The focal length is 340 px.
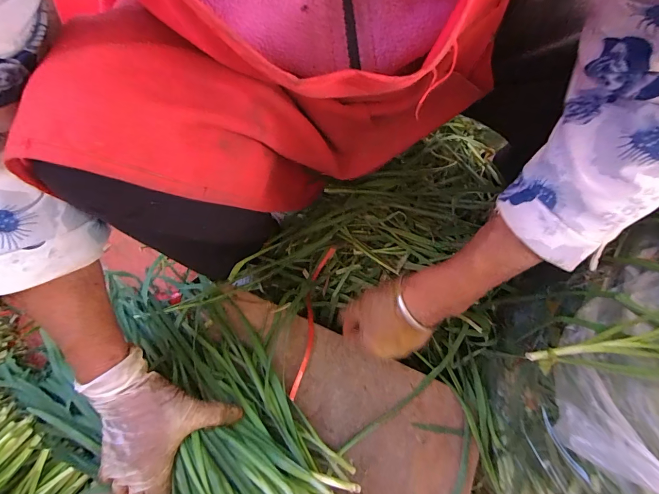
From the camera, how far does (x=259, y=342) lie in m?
0.393

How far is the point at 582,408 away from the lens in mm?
237

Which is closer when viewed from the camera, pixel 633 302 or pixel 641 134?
pixel 641 134

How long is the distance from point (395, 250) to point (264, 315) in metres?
0.184

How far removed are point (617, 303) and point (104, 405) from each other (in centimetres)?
42.2

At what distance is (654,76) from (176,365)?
429 millimetres

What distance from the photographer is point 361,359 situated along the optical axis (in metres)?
0.393

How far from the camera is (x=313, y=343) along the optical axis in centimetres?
40.2

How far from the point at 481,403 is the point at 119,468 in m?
0.352

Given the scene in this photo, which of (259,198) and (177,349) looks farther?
(177,349)

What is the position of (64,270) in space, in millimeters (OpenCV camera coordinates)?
(-196, 18, 256)

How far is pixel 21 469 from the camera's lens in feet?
1.107

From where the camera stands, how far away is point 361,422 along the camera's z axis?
1.214 ft

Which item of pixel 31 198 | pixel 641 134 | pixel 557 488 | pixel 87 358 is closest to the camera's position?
pixel 641 134

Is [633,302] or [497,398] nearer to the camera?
[633,302]

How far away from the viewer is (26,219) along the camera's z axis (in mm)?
237

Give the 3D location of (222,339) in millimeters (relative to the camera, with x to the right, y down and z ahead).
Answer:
(-121, 105, 389)

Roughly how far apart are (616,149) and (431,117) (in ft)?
0.640

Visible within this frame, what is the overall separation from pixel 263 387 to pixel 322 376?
0.219 feet

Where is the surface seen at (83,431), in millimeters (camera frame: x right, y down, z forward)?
(-240, 179, 337)

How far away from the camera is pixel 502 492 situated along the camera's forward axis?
0.352 metres

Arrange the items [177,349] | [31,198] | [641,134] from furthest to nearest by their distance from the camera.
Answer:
1. [177,349]
2. [31,198]
3. [641,134]

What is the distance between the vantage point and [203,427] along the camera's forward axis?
1.019ft
